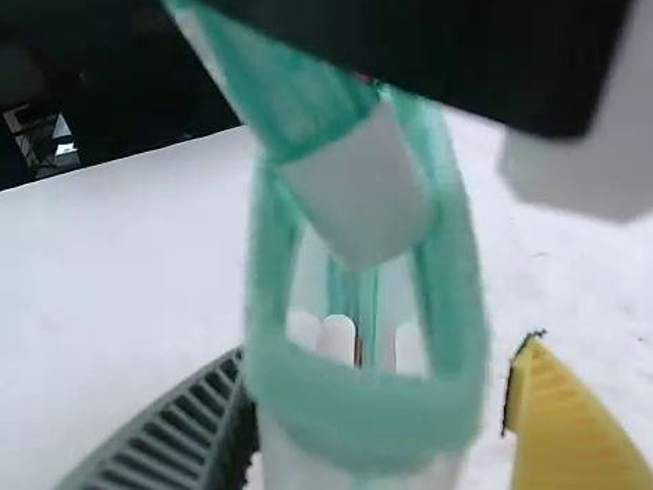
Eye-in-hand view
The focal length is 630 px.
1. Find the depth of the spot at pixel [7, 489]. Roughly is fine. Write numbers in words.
thirty centimetres
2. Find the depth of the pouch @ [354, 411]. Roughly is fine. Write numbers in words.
nine centimetres
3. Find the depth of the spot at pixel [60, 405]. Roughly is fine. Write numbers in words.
thirty-three centimetres
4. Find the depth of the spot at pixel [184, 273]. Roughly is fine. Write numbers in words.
forty centimetres
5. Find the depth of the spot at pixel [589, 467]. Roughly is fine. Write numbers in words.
ten centimetres
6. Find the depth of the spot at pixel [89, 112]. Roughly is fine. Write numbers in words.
sixty-four centimetres
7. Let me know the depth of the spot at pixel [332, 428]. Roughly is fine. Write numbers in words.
nine centimetres
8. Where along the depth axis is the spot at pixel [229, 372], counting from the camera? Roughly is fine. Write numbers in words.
twelve centimetres
